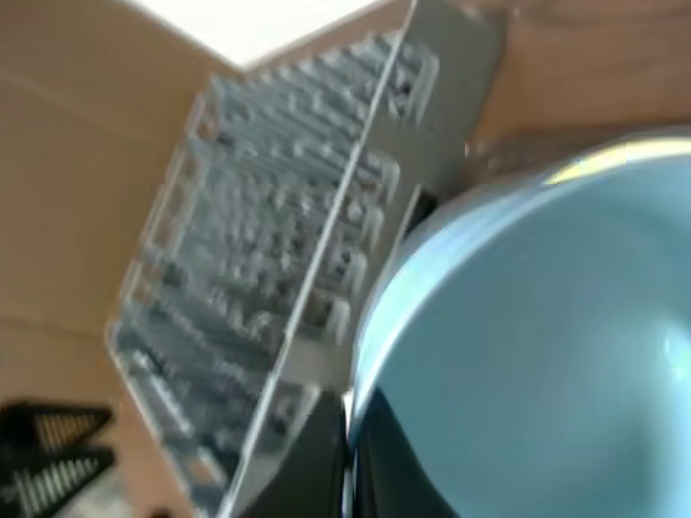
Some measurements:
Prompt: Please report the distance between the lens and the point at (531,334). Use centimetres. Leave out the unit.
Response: 13.8

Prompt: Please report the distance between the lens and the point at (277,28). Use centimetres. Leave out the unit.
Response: 76.1

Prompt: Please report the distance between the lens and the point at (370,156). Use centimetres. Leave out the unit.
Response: 36.1

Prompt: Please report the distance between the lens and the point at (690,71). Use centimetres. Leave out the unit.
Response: 28.3

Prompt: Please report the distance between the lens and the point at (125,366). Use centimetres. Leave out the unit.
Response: 62.4

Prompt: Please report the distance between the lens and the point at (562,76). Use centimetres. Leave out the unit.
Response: 35.4

